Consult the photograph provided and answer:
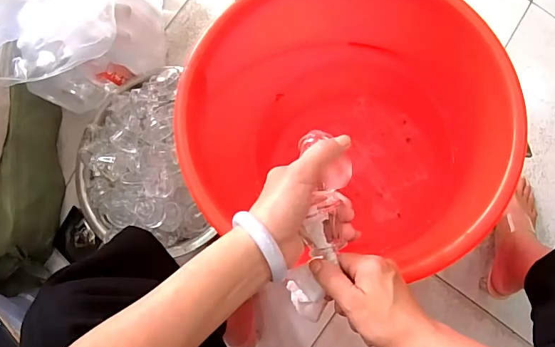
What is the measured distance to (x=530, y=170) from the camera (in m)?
0.684

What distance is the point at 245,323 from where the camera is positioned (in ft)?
2.117

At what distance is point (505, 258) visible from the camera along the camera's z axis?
584mm

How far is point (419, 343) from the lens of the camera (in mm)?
287

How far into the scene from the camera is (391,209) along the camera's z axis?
0.687 metres

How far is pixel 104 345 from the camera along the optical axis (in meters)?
0.261

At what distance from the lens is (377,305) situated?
0.306 metres

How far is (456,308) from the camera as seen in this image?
26.44 inches
